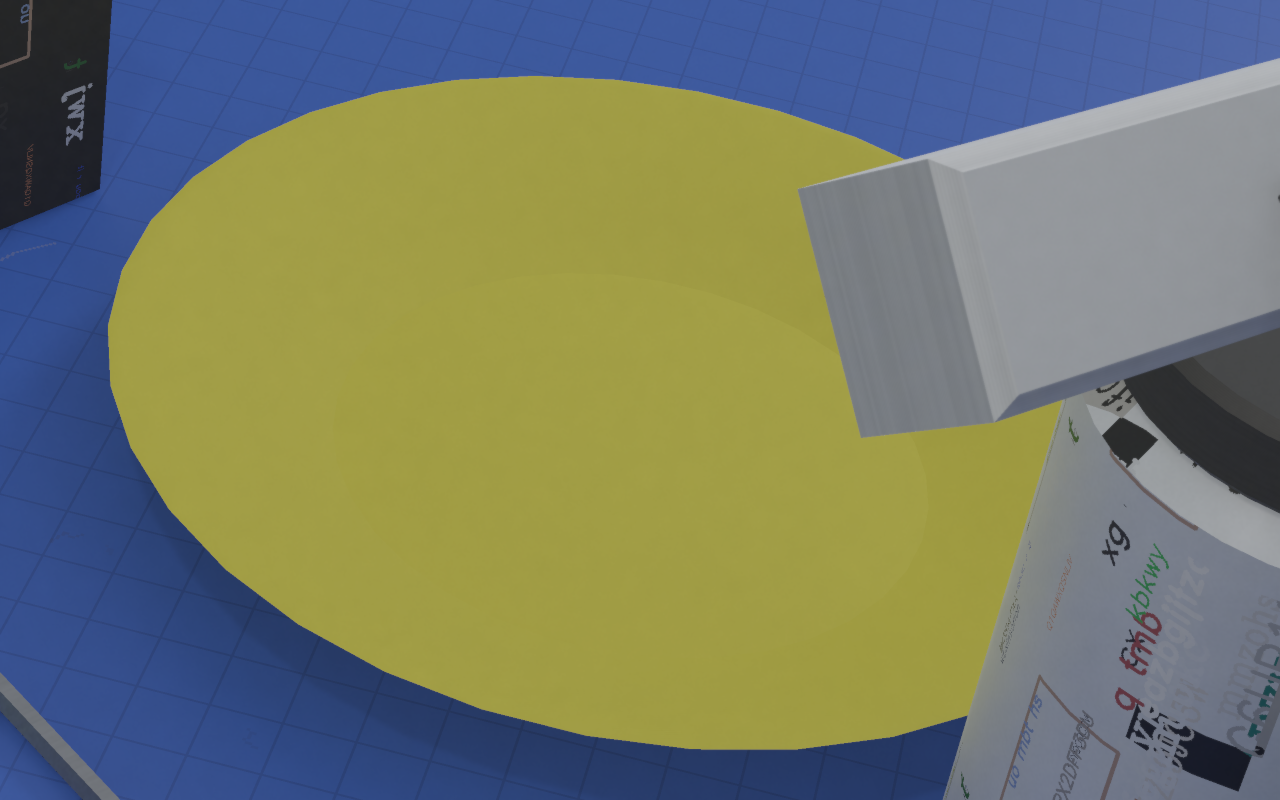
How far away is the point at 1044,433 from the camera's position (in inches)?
26.14

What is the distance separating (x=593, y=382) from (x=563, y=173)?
0.062m

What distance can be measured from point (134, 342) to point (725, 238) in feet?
0.480

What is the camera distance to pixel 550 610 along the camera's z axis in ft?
2.010

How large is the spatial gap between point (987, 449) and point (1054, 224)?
368 mm

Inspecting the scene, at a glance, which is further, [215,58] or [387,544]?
[215,58]

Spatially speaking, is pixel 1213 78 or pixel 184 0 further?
pixel 184 0

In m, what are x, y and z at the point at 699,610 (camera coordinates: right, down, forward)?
(0.011, 0.040, 0.619)

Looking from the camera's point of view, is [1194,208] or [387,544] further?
[387,544]

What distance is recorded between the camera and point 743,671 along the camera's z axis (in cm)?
60.4

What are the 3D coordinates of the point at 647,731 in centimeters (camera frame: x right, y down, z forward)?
(0.1, 5.7, 56.0)

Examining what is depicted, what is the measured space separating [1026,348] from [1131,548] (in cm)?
18.9

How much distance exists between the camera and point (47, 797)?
560mm

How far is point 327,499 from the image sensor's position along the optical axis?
62.5 cm

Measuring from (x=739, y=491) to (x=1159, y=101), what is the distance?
345 millimetres

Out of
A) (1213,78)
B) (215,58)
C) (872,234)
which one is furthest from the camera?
(215,58)

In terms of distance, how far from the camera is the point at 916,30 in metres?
0.813

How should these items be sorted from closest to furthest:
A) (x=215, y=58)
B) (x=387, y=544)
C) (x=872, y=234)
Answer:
(x=872, y=234) → (x=387, y=544) → (x=215, y=58)

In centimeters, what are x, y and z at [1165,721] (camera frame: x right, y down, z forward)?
(7.9, 4.9, 48.8)

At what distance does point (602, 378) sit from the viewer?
67.2 centimetres

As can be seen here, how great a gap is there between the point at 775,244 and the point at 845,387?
43 millimetres

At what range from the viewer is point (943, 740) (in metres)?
0.607

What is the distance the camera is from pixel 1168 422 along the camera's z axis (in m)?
0.472
